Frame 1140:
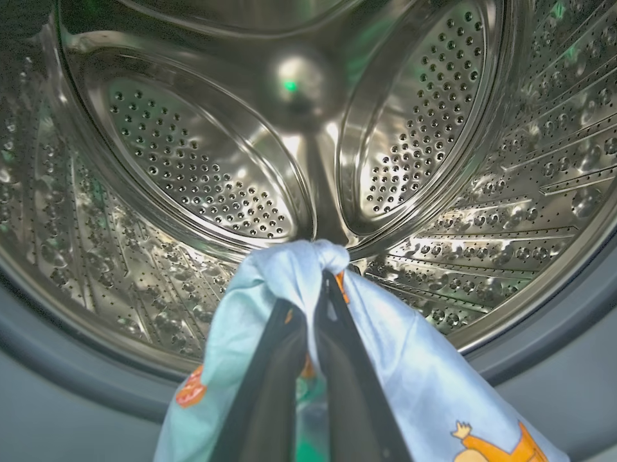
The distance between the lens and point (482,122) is 39.1 centimetres.
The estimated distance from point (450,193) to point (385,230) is 10.1 centimetres.
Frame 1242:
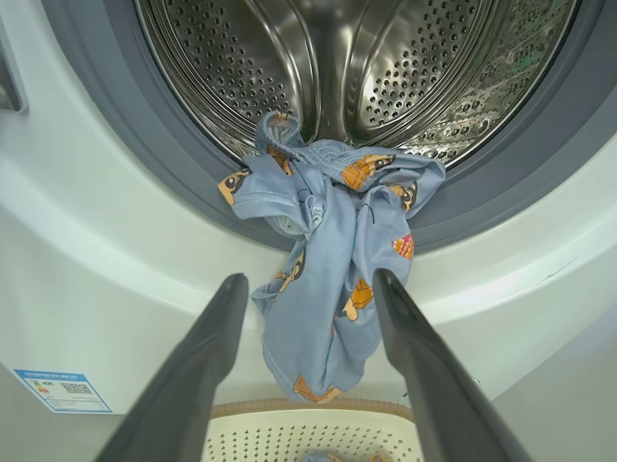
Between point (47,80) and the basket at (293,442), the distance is 38.9 centimetres.
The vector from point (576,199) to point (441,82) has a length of 36.1 centimetres.
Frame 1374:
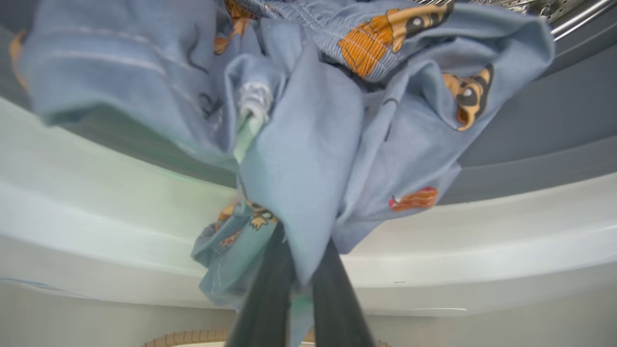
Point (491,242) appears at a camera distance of 13.0 centimetres.
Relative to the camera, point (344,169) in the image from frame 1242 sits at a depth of 25.5 centimetres.
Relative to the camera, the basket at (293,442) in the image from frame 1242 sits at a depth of 35.8 centimetres.
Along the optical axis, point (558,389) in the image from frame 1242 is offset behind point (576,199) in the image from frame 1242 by 29.1 centimetres.
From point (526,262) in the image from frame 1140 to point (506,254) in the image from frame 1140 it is 2.6 centimetres.
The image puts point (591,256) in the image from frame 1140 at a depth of 18.9 centimetres.
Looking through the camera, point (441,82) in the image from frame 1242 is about 50.8 centimetres away.
